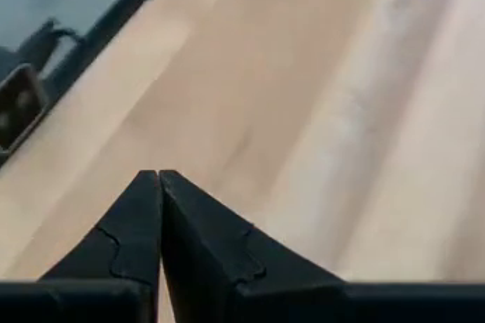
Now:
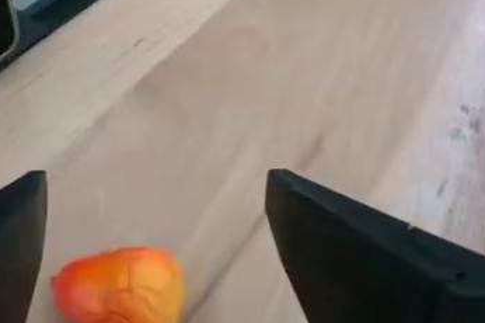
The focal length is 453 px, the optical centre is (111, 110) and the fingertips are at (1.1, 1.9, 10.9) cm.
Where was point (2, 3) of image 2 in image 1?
[32, 88]
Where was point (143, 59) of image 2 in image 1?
[127, 100]
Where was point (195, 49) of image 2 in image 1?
[162, 86]
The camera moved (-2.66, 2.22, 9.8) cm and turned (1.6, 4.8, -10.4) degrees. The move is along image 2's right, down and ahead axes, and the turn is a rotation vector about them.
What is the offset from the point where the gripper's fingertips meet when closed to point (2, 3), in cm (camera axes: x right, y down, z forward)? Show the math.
Same point in image 1: (32, 88)
Lens distortion: small
Corrected for the turn = (32, 88) rotated by (-1.6, -4.8, 10.4) degrees = (-3, 83)
Disparity in y = 83 - 3 = 80 px
Pixels from centre = 83 - 110 = -27 px
Depth = (focal length * move down - pixels from centre * move ahead) / disparity = (453 * 2.22 - (-27) * 9.8) / 80 = (1005.66 - (-264.6)) / 80 = 1270.26 / 80 = 15.9 cm
Right of the camera = (x - centre x) * depth / focal length = (2 - 111) * 15.9 / 453 = -3.8 cm
Down from the camera = (y - centre y) * depth / focal length = (3 - 110) * 15.9 / 453 = -3.8 cm
From the fingertips = (right, down, depth) - fingertips = (-3.8, -3.8, 15.9) - (1.1, 1.9, 10.9) = (-4.9, -5.7, 5.0) cm
Would closing now pinch that exact spot? no
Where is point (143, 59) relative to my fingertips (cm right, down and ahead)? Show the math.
Same point in image 1: (127, 100)
Lens distortion: small
Corrected for the turn = (127, 100) rotated by (-1.6, -4.8, 10.4) degrees = (90, 112)
Disparity in x = 90 - 143 = -53 px
Pixels from centre = 90 - 111 = -21 px
Depth = (focal length * move right - pixels from centre * move ahead) / disparity = (453 * (-2.66) - (-21) * 9.8) / (-53) = (-1204.98 - (-205.8)) / (-53) = -999.18 / (-53) = 18.9 cm
Right of the camera = (x - centre x) * depth / focal length = (143 - 111) * 18.9 / 453 = 1.3 cm
Down from the camera = (y - centre y) * depth / focal length = (59 - 110) * 18.9 / 453 = -2.1 cm
From the fingertips = (right, down, depth) - fingertips = (1.3, -2.1, 18.9) - (1.1, 1.9, 10.9) = (0.2, -4.0, 8.0) cm
Would closing now pinch that exact spot? no
